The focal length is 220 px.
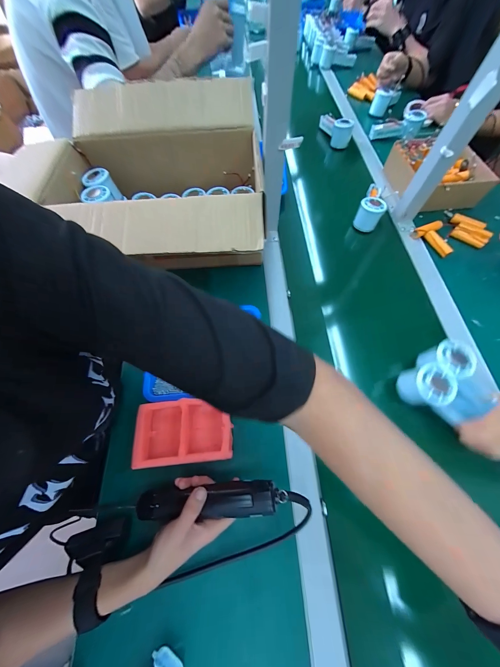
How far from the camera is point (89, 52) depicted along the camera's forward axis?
0.510 meters

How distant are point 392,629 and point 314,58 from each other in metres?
2.280

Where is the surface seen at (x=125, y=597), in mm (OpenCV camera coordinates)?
(-145, 308, 260)

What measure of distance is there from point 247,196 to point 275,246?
218mm

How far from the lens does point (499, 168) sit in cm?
116.6

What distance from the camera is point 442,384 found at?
33.6 centimetres

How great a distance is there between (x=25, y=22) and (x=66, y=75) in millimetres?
97

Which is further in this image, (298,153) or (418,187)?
(298,153)

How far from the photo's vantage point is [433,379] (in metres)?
0.339

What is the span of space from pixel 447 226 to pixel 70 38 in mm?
950

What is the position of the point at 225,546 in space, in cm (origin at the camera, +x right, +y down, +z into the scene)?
(-3.6, 31.7, 33.2)

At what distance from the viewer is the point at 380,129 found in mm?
725

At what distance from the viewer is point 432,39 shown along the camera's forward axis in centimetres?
95.8

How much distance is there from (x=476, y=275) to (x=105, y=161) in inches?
37.35

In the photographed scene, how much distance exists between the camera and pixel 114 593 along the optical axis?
10.12 inches

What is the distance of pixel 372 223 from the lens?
548 mm

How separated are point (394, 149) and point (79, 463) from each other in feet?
3.135

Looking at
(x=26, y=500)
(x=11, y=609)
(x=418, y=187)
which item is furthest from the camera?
(x=418, y=187)

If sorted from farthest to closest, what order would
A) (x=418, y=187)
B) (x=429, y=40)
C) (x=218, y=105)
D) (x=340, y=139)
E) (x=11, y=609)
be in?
1. (x=429, y=40)
2. (x=340, y=139)
3. (x=418, y=187)
4. (x=218, y=105)
5. (x=11, y=609)

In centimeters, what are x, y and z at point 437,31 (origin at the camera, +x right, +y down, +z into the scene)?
(77.8, -125.3, 92.6)

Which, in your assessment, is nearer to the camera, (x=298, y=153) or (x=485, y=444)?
(x=485, y=444)

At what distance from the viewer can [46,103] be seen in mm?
635

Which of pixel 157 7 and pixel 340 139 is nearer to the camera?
pixel 340 139
